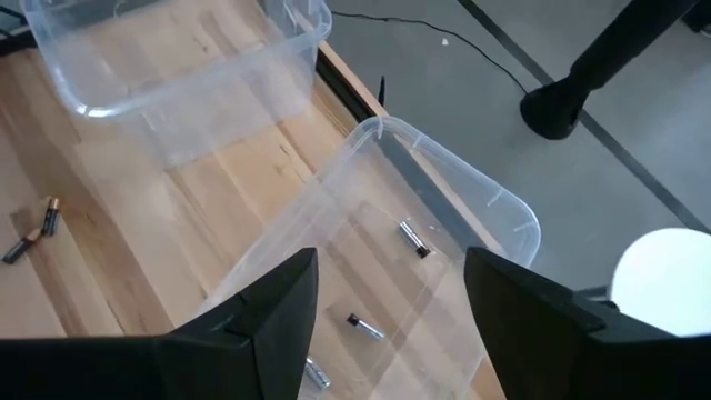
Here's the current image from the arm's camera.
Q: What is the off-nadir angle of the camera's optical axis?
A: 23 degrees.
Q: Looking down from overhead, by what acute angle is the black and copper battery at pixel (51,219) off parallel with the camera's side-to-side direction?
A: 85 degrees.
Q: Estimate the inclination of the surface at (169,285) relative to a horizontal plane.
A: 0 degrees.
